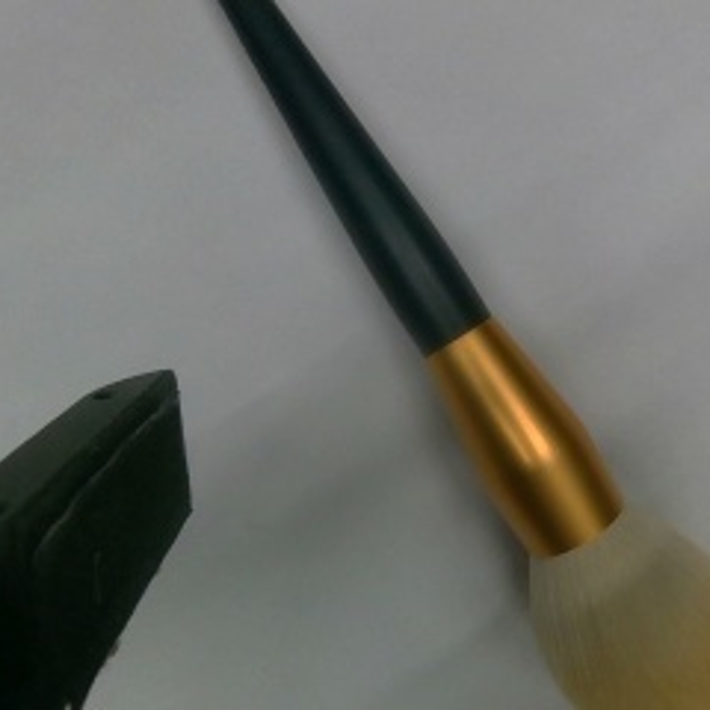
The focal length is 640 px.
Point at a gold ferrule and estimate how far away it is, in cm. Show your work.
Position in the image: (525, 436)
Endpoints: (461, 336), (585, 541)
Apparent span = √((585 - 461)² + (541 - 336)²) = 240 px
Physical span ≈ 4.7 cm
Distance from the camera = focal length × physical span / apparent span = 640 × 4.7 / 240 = 12.5 cm
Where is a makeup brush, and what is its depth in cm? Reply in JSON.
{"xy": [637, 613], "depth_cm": 11.9}
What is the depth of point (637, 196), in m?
0.152
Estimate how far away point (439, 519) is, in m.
0.150
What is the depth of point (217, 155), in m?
0.141
